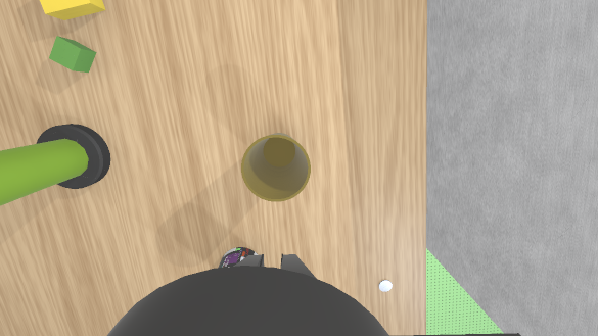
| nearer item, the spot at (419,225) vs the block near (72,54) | block near (72,54) |
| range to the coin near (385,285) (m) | 0.477 |
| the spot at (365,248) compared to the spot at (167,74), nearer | spot at (167,74) |
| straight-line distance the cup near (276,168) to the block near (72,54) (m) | 0.290 |
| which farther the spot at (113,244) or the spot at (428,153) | spot at (428,153) |
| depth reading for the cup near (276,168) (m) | 0.415 |
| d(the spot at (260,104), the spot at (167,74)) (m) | 0.131 |
